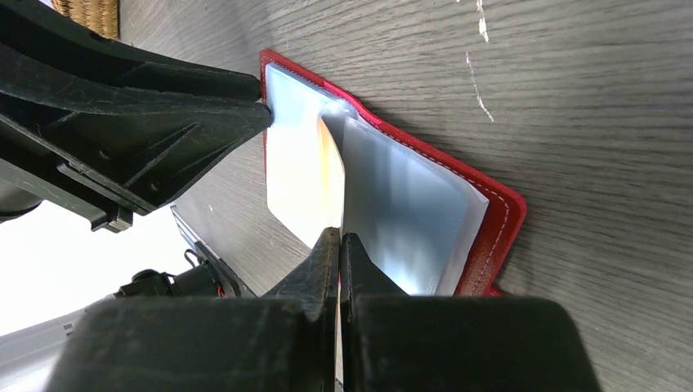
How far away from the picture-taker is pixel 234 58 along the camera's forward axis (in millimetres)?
230

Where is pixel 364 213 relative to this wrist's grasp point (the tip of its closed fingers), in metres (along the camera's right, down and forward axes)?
(0.010, -0.010, 0.008)

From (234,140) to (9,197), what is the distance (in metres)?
0.106

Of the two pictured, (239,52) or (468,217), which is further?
(239,52)

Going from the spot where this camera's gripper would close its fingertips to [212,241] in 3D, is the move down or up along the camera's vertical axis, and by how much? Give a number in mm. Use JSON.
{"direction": "down", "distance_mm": 51}

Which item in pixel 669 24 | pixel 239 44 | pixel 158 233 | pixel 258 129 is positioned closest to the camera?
pixel 669 24

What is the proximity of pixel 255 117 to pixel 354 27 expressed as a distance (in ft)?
0.255

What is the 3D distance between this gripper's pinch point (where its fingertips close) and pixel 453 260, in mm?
48

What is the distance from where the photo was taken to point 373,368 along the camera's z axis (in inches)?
1.20

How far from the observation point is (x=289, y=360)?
0.037m

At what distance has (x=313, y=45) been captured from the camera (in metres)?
0.158

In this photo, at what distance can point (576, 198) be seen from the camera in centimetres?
9.2

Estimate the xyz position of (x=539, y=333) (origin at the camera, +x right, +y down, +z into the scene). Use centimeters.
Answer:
(1.8, 1.3, 3.2)

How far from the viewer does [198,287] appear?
1.793ft

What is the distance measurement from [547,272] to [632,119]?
50mm

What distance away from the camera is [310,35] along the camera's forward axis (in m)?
0.157

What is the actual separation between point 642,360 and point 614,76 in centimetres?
7.6

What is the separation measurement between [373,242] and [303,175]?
0.194 ft

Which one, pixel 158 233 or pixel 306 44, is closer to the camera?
pixel 306 44

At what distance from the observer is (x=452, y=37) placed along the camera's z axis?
0.339 ft

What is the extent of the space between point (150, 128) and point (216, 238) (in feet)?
1.193

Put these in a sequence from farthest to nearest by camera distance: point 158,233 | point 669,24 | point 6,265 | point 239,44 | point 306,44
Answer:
point 158,233
point 6,265
point 239,44
point 306,44
point 669,24

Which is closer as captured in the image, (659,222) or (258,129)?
(659,222)

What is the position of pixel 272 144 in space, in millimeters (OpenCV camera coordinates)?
(-45, -32, 209)

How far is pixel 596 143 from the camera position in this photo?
8.4 cm

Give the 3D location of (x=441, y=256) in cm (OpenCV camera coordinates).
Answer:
(3.3, 2.1, 12.5)

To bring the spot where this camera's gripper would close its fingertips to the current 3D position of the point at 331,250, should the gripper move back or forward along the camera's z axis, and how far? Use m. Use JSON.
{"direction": "back", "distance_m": 0.036}
